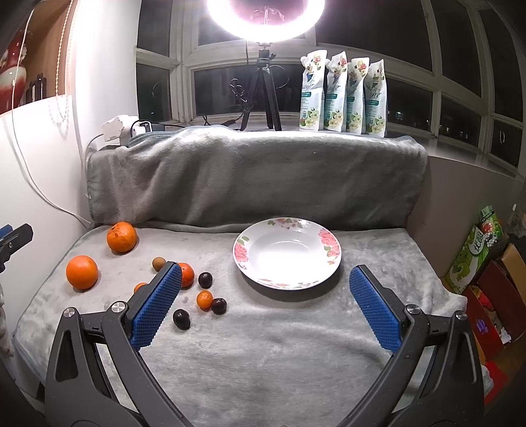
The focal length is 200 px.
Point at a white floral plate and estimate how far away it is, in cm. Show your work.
Pixel: (287, 254)
Opposite edges: (232, 254), (340, 254)
Size in the image = 340 - 232 = 108 px
True size ~ 17.5 cm
Depth = focal length * true size / size in the image = 200 * 17.5 / 108 = 32.4 cm
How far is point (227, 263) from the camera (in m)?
0.338
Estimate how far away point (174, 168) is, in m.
0.365
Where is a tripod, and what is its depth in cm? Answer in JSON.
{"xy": [262, 70], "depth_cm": 37.4}
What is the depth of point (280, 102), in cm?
101.4
